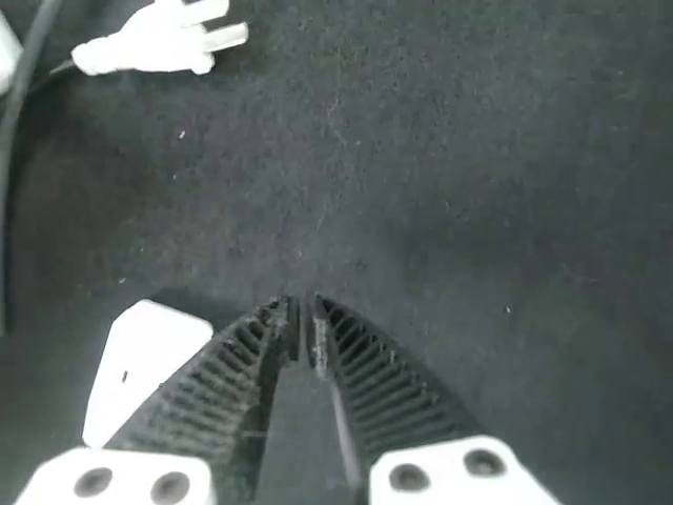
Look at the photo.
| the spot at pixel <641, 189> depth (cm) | 16 |
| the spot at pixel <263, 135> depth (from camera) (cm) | 16 |
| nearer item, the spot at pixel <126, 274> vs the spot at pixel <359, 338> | spot at pixel <359, 338> |
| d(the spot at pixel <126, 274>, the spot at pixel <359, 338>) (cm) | 9 |
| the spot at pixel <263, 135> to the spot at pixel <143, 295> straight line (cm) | 7 |
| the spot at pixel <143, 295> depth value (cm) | 17 |
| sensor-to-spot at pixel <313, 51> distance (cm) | 15 |
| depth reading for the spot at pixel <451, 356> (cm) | 17 |
